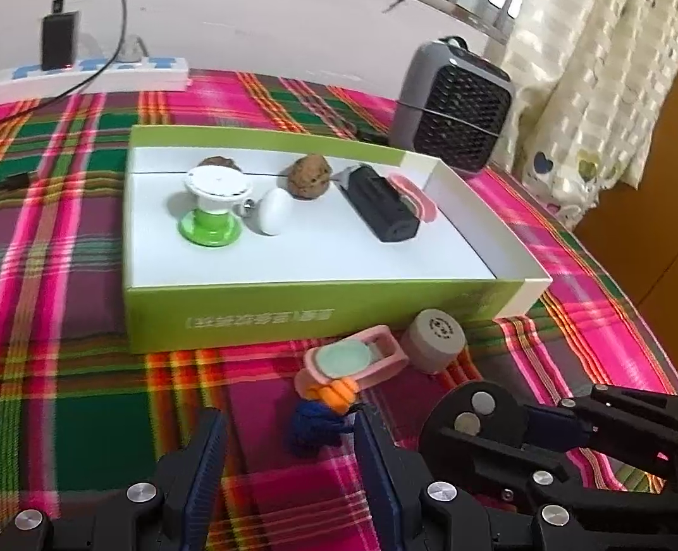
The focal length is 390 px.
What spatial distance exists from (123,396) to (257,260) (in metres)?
0.097

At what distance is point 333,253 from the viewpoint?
21.9 centimetres

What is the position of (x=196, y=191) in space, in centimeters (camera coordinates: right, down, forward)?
(-6.4, -3.9, 16.7)

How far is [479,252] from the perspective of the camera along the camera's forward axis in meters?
0.279

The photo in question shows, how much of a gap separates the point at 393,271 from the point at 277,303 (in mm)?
104

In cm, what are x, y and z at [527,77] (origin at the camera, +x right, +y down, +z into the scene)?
(38.7, -40.3, 64.8)

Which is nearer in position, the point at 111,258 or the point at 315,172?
the point at 111,258

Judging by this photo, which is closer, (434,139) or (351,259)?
(351,259)

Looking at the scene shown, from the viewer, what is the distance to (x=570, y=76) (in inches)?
24.26

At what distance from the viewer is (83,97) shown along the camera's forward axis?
0.999ft

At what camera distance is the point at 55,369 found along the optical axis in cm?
11.4

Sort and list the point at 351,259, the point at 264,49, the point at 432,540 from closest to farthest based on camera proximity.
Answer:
the point at 432,540, the point at 351,259, the point at 264,49

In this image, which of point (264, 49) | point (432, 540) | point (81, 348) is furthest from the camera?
point (264, 49)

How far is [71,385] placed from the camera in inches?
4.44

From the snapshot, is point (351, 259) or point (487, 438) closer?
point (487, 438)

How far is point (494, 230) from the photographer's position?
0.874 feet

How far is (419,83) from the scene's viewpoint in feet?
1.048

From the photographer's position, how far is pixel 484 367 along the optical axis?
0.637 feet

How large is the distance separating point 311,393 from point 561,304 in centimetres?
24.6

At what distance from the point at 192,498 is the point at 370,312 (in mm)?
112

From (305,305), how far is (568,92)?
0.795 metres

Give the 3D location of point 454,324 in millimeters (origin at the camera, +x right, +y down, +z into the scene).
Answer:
(56, 22, 180)

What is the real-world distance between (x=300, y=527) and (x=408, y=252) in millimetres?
179
